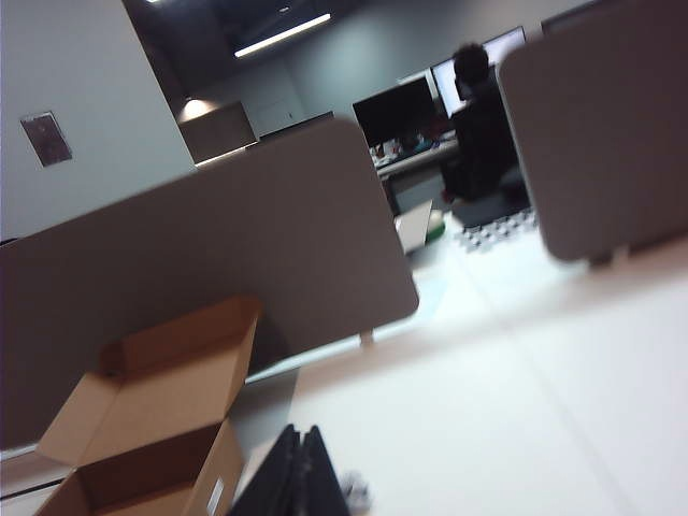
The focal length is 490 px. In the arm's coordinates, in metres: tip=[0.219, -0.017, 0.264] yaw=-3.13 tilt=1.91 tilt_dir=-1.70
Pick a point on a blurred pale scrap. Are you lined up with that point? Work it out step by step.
Blurred pale scrap: at (357, 495)
Spot straight below the gripper: below the image
Gap right in the image: about -0.075 m
Gap up in the image: about 0.316 m
Image right, in the arm's axes = (cos(yaw), sin(yaw)) = (cos(-3.13), sin(-3.13)) = (-1.000, -0.012)
Image up, in the arm's axes = (-sin(yaw), cos(yaw)) = (0.012, -1.000)
Move = gap right * image right + gap up * image up = -0.075 * (-1.000, -0.012) + 0.316 * (0.012, -1.000) = (0.079, -0.315) m
New position = tip + move = (0.219, -0.017) + (0.079, -0.315) = (0.298, -0.332) m
Length of the move = sqrt(0.079^2 + (-0.315)^2) = 0.325 m
Lined up (within 0.02 m)? 0.325 >= 0.02, so no
